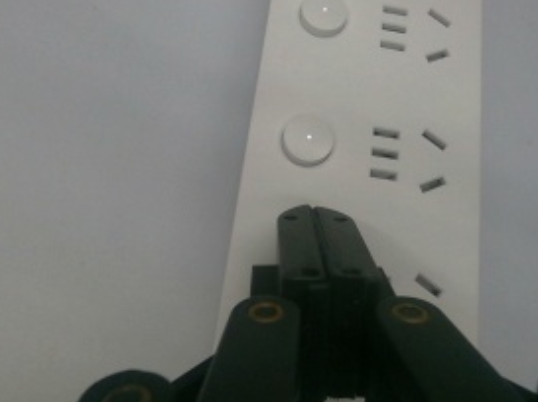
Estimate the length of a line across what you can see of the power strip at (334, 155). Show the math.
Actual size ≈ 7.0 cm
Edge pixels: (247, 152), (480, 161)
Size in pixels = √((480 − 247)² + (161 − 152)²) = 233 px
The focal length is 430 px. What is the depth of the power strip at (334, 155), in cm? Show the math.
Depth = focal length × actual size ÷ size in pixels = 430 × 7.0 ÷ 233 = 12.9 cm
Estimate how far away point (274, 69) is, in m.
0.133
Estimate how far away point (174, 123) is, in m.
0.152
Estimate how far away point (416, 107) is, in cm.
13.2
